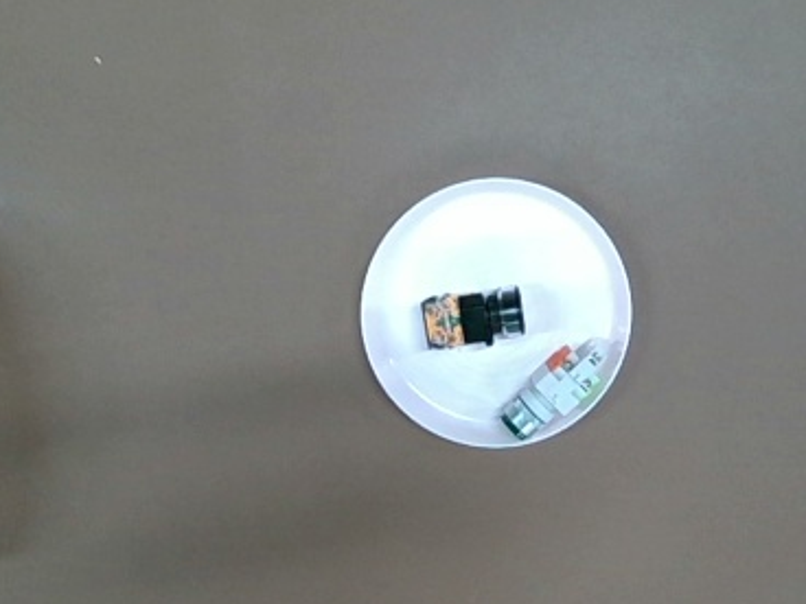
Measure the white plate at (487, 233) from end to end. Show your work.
True span ≈ 18.4 cm
Edge pixels: (497, 178), (497, 447)
Span in the image = 447 - 178 = 269 px
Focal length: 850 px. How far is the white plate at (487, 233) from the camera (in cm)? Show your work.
Depth = focal length * true span / span in the image = 850 * 18.4 / 269 = 58.1 cm
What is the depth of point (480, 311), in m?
0.57
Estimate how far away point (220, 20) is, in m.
0.56
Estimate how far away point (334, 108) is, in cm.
57.0
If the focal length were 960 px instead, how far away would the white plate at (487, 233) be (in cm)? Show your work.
Depth = focal length * true span / span in the image = 960 * 18.4 / 269 = 65.7 cm
